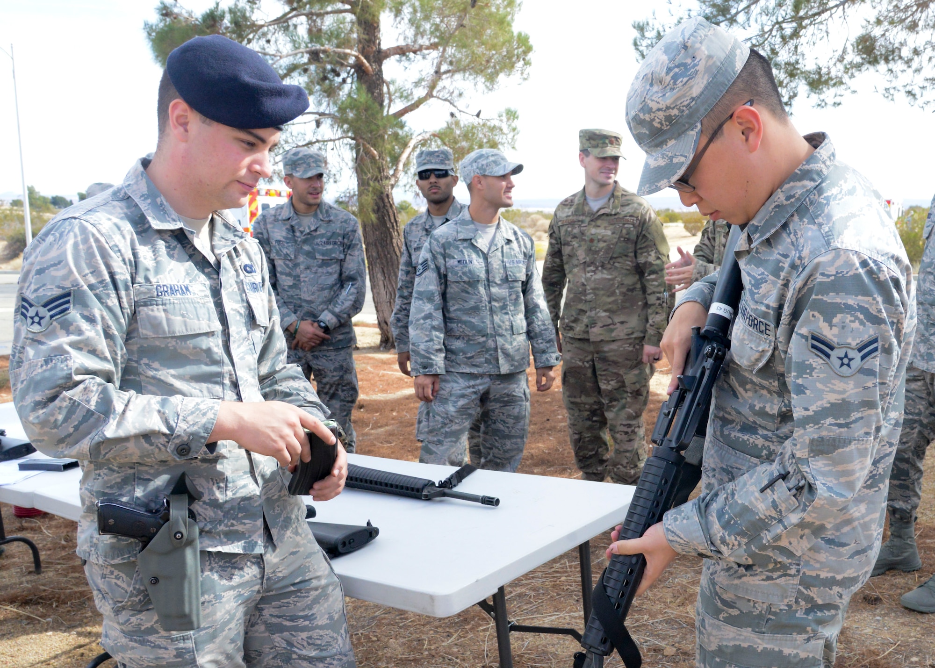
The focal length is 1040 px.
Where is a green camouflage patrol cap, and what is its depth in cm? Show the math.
Location: (679, 96)
Opposite edges: (637, 193), (710, 25)
Apparent span = √((710 - 637)² + (193 - 25)²) = 183 px
True span ≈ 25.6 cm
Depth = focal length · true span / apparent span = 1040 · 25.6 / 183 = 145.5 cm
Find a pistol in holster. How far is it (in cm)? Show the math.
Location: (163, 551)
Opposite edges: (148, 508), (190, 629)
Apparent span = √((190 - 148)² + (629 - 508)²) = 128 px
True span ≈ 19.7 cm
Depth = focal length · true span / apparent span = 1040 · 19.7 / 128 = 160.1 cm
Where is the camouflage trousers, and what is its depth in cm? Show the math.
Location: (233, 613)
Opposite edges: (104, 616), (342, 609)
Apparent span = √((342 - 104)² + (616 - 609)²) = 238 px
True span ≈ 39.3 cm
Depth = focal length · true span / apparent span = 1040 · 39.3 / 238 = 171.7 cm
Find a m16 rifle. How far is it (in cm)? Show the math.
Location: (414, 484)
Opposite edges: (348, 477), (498, 499)
Apparent span = √((498 - 348)² + (499 - 477)²) = 152 px
True span ≈ 33.4 cm
Depth = focal length · true span / apparent span = 1040 · 33.4 / 152 = 228.5 cm
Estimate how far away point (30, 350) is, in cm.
154.7
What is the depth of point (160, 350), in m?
1.667
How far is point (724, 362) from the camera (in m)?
1.601
